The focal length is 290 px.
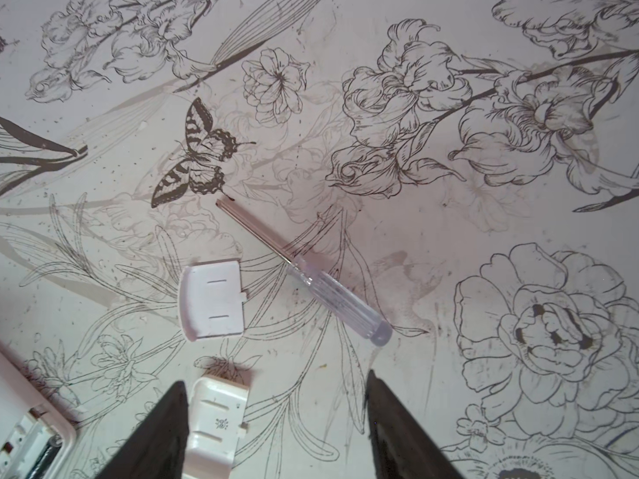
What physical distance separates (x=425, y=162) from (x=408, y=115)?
36mm

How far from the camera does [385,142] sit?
224 millimetres

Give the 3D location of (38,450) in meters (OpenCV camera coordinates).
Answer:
(-0.187, 0.132, 0.173)

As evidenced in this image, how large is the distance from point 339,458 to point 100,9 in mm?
396

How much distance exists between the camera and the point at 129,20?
240 mm

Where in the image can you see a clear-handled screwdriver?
[308, 274]

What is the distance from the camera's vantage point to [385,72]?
23.3cm

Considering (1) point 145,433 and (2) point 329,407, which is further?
(2) point 329,407

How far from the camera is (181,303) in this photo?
0.196 meters

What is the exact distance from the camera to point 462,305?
0.207 m

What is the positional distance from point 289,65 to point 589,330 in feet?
0.861

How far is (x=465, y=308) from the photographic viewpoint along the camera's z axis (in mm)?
207

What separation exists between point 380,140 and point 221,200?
12.5 cm

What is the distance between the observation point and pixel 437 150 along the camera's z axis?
8.80 inches

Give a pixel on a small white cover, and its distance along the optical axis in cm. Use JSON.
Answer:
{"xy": [216, 428], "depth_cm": 18.9}

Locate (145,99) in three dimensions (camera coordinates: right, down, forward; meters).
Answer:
(-0.148, -0.111, 0.228)

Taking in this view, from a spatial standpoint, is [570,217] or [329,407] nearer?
[329,407]

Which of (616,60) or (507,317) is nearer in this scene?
(507,317)

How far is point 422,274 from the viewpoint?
0.209 meters
